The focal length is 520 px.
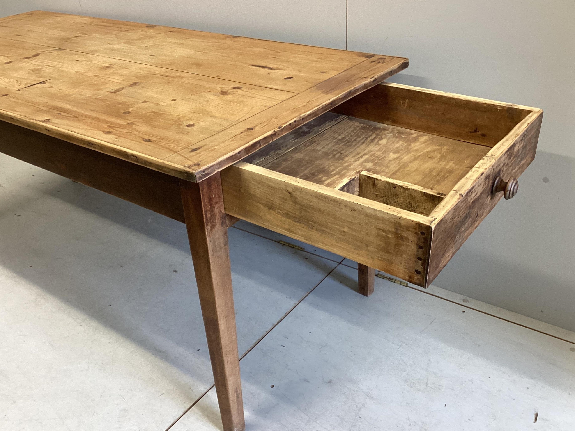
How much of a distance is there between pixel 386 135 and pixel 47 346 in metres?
1.20

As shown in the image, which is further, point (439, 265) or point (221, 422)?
point (221, 422)

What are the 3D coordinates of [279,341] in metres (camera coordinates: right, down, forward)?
(-0.03, 0.39, 1.60)

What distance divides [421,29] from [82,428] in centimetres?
140

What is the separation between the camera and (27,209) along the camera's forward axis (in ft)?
7.78

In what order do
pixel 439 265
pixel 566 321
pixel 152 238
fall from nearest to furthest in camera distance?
1. pixel 439 265
2. pixel 566 321
3. pixel 152 238

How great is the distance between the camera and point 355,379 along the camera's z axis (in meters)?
1.45

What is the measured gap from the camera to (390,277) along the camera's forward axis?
185cm

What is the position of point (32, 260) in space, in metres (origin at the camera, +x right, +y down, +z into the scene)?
(-0.99, 0.17, 2.02)

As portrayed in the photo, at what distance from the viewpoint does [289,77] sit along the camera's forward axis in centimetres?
130

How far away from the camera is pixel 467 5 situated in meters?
1.35

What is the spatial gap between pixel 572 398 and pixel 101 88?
4.70 ft

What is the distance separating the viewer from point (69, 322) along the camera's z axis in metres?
1.71

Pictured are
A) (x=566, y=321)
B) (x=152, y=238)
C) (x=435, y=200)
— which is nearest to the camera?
(x=435, y=200)

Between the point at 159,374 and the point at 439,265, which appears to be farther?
the point at 159,374

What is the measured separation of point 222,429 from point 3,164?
2.14 meters

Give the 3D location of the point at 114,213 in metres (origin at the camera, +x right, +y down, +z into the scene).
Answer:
(-0.77, -0.01, 2.32)

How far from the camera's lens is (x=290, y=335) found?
63.6 inches

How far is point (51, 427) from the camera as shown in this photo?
1.35 metres

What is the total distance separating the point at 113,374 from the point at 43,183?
1421 mm

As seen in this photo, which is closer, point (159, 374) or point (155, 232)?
point (159, 374)

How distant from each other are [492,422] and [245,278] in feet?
3.04

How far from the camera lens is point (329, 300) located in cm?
175
